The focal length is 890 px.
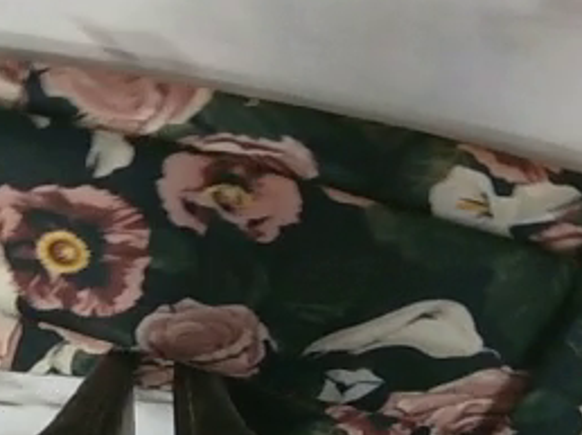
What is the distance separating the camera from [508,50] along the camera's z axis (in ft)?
0.371

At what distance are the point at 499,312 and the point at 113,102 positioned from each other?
0.063 metres

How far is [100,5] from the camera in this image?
0.108 m

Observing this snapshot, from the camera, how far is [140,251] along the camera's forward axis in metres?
0.127

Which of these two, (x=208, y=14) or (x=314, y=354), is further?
(x=314, y=354)

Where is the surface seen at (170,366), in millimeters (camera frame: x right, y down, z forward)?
(-20, 24, 141)

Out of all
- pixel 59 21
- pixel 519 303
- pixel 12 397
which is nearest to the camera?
pixel 59 21

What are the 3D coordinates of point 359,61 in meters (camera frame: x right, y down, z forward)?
(0.008, -0.019, 0.113)

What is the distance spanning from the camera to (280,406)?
0.473ft

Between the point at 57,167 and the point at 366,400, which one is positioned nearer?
the point at 57,167

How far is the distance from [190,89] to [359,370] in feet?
0.174

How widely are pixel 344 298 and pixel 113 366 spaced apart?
36 mm

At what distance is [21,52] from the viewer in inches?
4.38

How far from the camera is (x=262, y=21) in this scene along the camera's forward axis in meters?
0.110

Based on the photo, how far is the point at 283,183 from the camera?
12.3 cm

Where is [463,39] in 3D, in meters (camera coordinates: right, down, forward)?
(0.021, -0.022, 0.112)

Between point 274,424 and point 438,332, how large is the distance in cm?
3.2

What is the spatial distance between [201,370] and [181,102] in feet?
0.137

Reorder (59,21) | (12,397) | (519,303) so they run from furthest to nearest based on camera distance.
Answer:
(12,397)
(519,303)
(59,21)

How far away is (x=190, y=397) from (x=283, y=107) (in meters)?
0.041

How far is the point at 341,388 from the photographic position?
14.2cm

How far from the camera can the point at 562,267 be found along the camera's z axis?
5.14 inches

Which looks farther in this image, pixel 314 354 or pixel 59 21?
pixel 314 354
